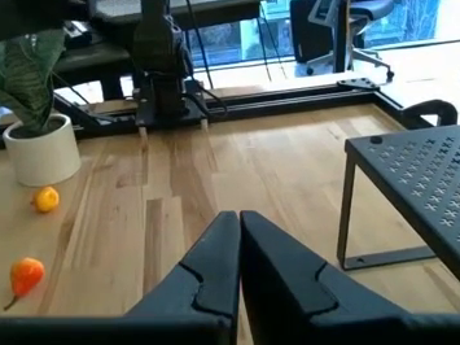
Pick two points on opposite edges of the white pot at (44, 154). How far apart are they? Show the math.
True span ≈ 9.2 cm
Edges: (10, 158), (76, 143)
Apparent span = √((76 - 10)² + (158 - 143)²) = 68 px
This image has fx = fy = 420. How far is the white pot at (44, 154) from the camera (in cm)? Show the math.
Distance = focal length · true span / apparent span = 420 · 9.2 / 68 = 56.8 cm
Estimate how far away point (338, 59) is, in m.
2.80
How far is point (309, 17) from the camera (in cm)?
338.4
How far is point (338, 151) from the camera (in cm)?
61.6
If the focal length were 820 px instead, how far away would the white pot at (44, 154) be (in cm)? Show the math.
Distance = focal length · true span / apparent span = 820 · 9.2 / 68 = 110.9 cm
